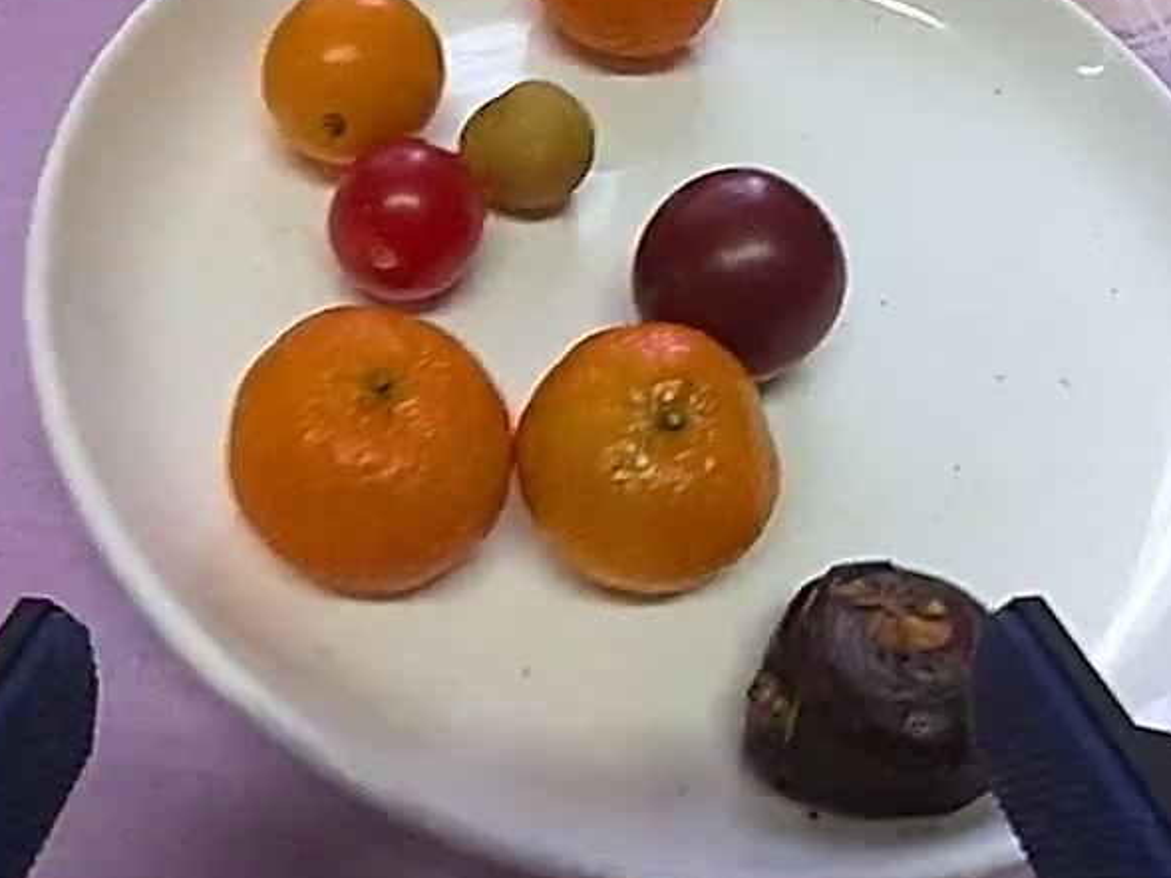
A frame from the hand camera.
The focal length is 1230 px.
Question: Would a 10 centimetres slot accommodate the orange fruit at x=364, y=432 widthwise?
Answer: Yep

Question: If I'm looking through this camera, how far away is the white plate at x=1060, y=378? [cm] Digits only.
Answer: 24.2

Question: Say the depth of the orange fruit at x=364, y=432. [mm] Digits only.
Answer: 177

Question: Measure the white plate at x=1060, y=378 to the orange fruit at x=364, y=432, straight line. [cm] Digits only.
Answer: 15.2

